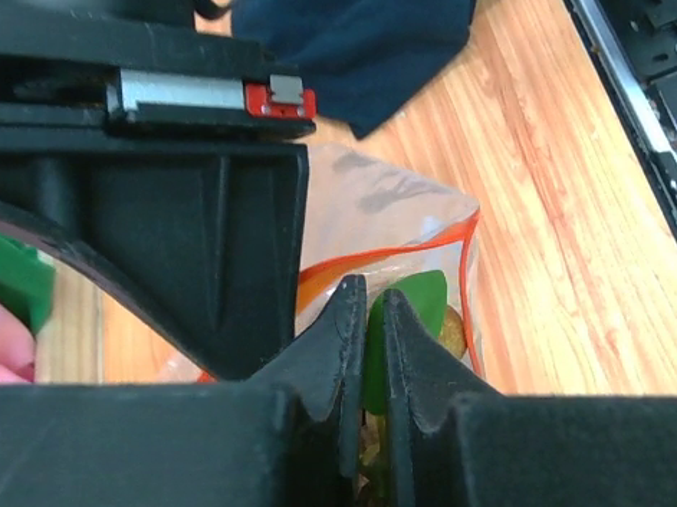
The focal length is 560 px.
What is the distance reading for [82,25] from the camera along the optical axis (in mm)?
115

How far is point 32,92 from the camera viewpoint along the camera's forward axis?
125mm

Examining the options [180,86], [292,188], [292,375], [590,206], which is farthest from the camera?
[590,206]

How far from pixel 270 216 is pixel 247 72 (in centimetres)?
4.3

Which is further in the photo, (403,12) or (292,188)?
(403,12)

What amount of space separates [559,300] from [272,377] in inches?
12.28

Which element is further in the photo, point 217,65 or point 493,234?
point 493,234

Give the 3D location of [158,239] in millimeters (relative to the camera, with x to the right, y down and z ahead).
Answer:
(-46, -4, 147)

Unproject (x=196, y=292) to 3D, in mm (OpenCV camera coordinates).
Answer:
(-38, 10, 154)

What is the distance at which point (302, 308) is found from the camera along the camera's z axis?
0.578ft

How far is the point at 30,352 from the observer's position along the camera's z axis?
0.443 metres

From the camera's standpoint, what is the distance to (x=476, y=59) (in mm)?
431

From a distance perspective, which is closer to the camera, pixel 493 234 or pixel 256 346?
pixel 256 346

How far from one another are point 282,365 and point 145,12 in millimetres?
92

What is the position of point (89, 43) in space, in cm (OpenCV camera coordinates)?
(-5.1, -4.3, 11.6)

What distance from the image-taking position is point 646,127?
366mm

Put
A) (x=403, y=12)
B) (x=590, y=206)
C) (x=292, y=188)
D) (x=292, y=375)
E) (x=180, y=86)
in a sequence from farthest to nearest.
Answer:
(x=403, y=12) → (x=590, y=206) → (x=292, y=188) → (x=180, y=86) → (x=292, y=375)

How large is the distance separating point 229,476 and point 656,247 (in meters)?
0.373

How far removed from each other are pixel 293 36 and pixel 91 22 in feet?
1.180

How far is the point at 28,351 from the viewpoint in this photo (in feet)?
1.448

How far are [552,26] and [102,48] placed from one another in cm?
38.9

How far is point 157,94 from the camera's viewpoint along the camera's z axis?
0.127 m

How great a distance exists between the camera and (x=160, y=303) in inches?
5.85
